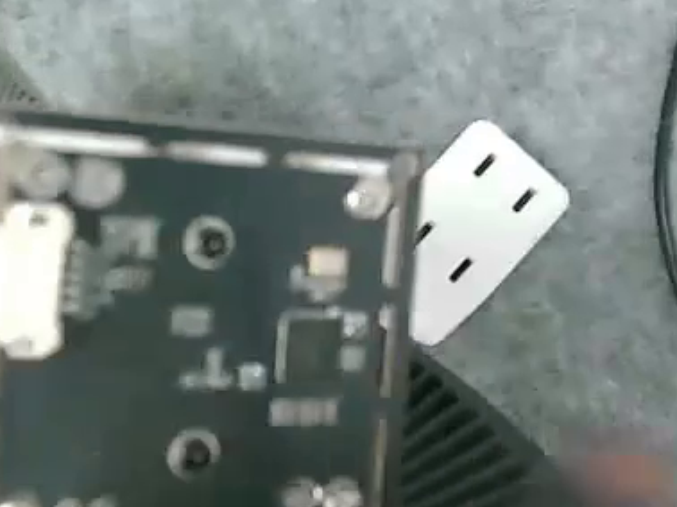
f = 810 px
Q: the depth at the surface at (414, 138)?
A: 8.1in.
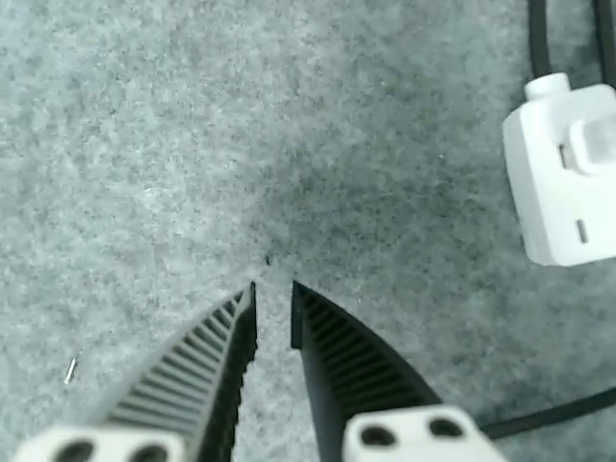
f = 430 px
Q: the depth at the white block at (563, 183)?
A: 5.0in.
